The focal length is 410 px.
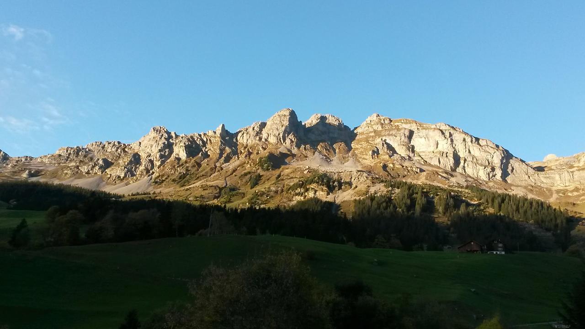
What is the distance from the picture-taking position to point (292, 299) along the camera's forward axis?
30.1 meters

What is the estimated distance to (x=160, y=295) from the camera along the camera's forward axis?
229 ft

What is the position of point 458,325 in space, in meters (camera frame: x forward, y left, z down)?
(57.44, -23.27, 22.56)

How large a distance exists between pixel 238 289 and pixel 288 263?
4980 millimetres

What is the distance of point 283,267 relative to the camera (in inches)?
1232

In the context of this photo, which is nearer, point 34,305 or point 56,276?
point 34,305

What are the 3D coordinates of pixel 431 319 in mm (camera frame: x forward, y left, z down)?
(49906, -16880, 18827)

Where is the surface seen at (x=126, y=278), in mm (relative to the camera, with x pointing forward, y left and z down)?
(77375, 31259, 21515)

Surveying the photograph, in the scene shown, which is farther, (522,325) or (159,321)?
(522,325)

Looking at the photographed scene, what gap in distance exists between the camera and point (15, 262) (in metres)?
78.8

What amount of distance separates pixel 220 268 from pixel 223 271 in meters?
0.60

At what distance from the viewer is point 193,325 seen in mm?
29531

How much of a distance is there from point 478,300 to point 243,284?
205ft

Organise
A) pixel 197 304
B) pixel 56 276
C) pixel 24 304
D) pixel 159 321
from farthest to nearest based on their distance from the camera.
1. pixel 56 276
2. pixel 24 304
3. pixel 159 321
4. pixel 197 304

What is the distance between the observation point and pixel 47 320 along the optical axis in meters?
54.7

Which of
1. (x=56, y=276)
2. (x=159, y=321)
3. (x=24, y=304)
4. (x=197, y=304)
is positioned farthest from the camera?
(x=56, y=276)

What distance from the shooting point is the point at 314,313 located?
30469 millimetres

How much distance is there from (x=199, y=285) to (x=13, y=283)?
53.2 m

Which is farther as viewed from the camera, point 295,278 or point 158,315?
point 158,315

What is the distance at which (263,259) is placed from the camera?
33.5 m

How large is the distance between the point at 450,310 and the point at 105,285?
5937 centimetres

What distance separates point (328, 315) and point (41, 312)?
148ft

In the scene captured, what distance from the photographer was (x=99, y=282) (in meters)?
74.4
